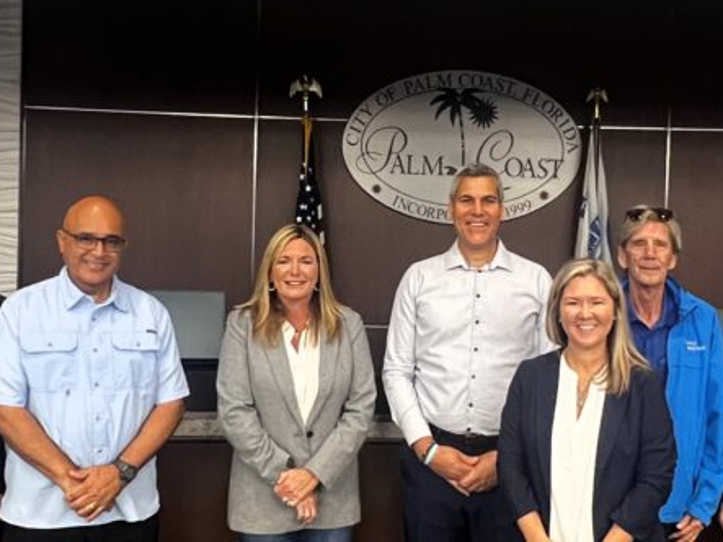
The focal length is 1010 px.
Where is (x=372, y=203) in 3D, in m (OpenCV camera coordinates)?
(0.06, -0.34, 5.26)

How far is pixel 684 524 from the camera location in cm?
269

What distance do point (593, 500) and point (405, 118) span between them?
3.20 meters

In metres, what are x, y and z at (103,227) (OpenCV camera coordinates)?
(-0.67, -0.11, 2.68)

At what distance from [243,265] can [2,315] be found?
2613mm

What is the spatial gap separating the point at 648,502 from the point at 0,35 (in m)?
4.14

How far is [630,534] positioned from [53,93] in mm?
3922

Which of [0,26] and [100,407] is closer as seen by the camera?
[100,407]

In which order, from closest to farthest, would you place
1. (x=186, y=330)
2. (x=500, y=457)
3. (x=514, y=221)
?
(x=500, y=457), (x=186, y=330), (x=514, y=221)

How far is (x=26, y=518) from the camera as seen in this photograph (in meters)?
2.62

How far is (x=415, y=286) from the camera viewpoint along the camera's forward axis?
2.98 metres

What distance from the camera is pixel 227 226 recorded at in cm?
526

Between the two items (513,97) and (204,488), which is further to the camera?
(513,97)

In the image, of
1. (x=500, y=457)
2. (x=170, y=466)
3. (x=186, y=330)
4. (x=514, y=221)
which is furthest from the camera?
(x=514, y=221)

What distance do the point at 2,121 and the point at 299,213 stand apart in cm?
158

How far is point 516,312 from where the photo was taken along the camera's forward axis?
2.89 meters

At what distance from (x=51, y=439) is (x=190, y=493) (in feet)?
1.91

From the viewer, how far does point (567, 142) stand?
5.23 meters

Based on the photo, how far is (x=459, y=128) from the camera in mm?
5245

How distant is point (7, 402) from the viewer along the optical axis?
2.61 m

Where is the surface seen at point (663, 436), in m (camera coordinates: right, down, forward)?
(0.72, 0.39, 2.36)

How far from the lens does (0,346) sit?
8.63 ft

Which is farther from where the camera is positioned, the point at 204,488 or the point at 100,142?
the point at 100,142
